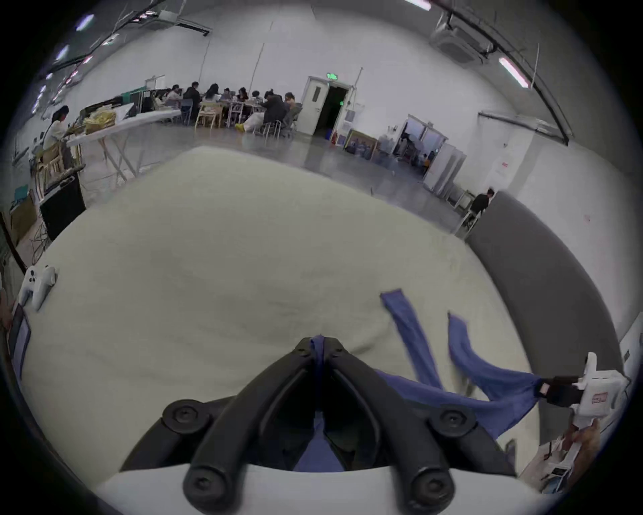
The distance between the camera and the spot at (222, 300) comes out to 33.3 cm.
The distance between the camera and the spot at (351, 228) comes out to 68.9 cm.
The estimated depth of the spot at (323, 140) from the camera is 582.3 cm.
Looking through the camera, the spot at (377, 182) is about 363.4 cm away.
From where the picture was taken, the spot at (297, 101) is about 502.6 cm away.
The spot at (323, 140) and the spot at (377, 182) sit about 352.9 cm from each other.
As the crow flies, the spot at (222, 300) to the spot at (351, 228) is 50.4 cm.
